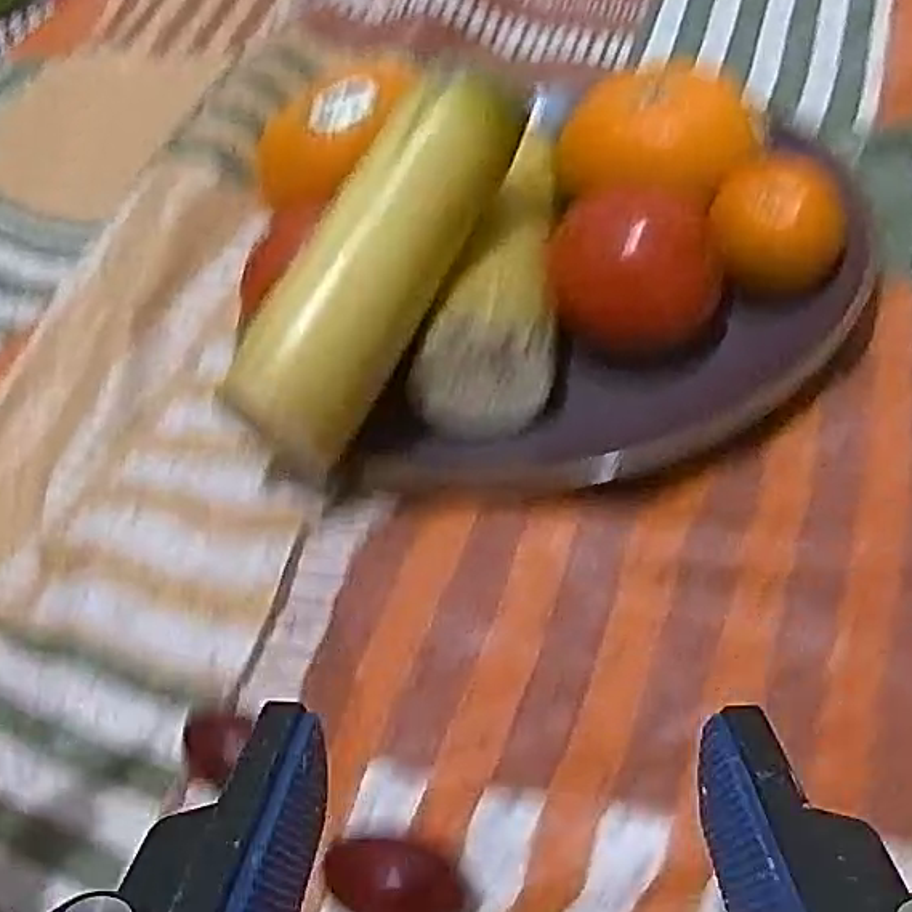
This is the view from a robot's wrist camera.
Q: With a barrier placed midway between the tomato at (635, 273) and the dark red fruit at (387, 882), which side of it in the image, left or right, would the arm reach to grab the tomato at (635, 273)?
A: right
Q: Using only one horizontal arrow key, which one, right or left, walks a crosshair from the dark red fruit at (387, 882) onto the tomato at (635, 273)?
A: right
Q: If a second camera were placed far out along the first camera's view direction, facing back at it, which object would it see as more distant, the tomato at (635, 273) or the dark red fruit at (387, 882)?
A: the dark red fruit
Q: If a horizontal line sweeps up the photo from its bottom edge, which would it touch first, the tomato at (635, 273) or the dark red fruit at (387, 882)?
A: the dark red fruit
